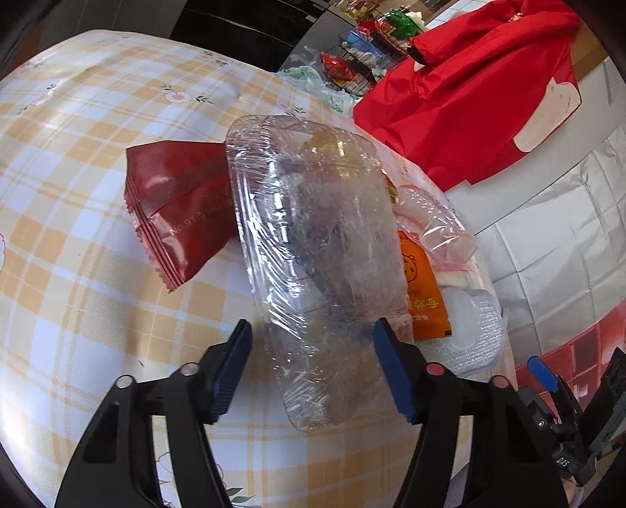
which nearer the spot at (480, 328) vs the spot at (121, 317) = The spot at (121, 317).
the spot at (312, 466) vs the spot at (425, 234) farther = The spot at (425, 234).
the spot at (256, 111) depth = 9.3 inches.
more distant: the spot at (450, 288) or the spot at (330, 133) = The spot at (450, 288).
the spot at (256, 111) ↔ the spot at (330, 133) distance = 6.9 inches.
